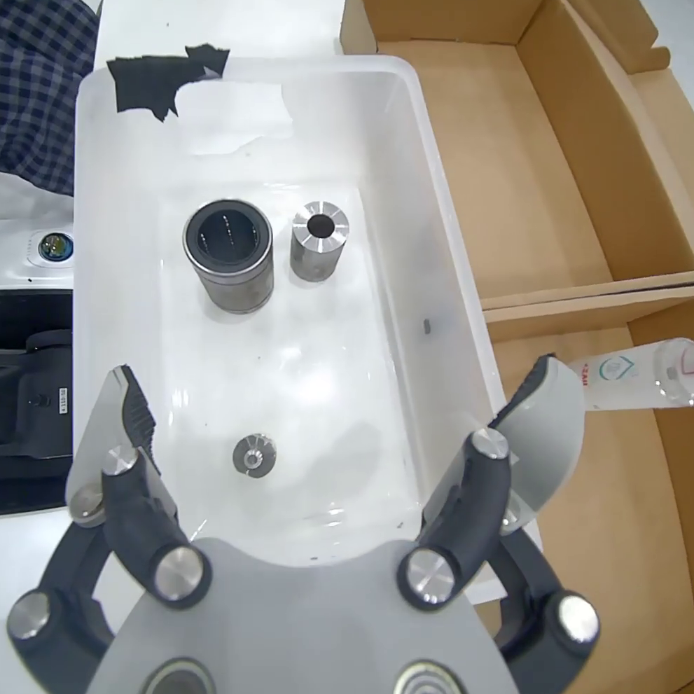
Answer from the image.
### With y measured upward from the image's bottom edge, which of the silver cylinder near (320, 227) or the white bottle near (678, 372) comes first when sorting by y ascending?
The white bottle

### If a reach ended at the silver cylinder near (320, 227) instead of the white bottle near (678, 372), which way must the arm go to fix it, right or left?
Right

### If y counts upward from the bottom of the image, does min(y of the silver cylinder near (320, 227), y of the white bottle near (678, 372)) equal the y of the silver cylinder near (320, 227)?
No

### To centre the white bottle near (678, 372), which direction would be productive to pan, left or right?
Right

